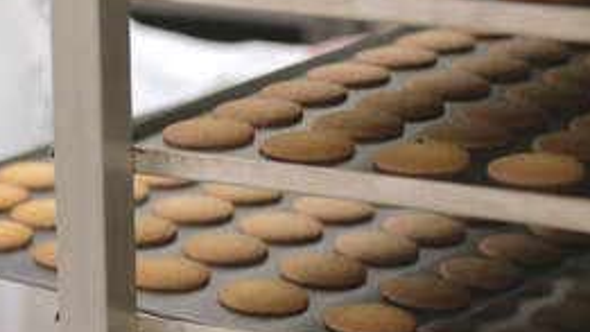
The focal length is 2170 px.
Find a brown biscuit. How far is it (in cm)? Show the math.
Position in the image: (536, 170)
Edge pixels: (487, 170), (584, 172)
Apparent span = √((584 - 487)² + (172 - 170)²) = 97 px
Actual span ≈ 6.0 cm
Distance = focal length × actual span / apparent span = 2170 × 6.0 / 97 = 134.2 cm
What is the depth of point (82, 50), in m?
1.26
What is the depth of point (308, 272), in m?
1.44
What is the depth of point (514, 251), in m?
1.51
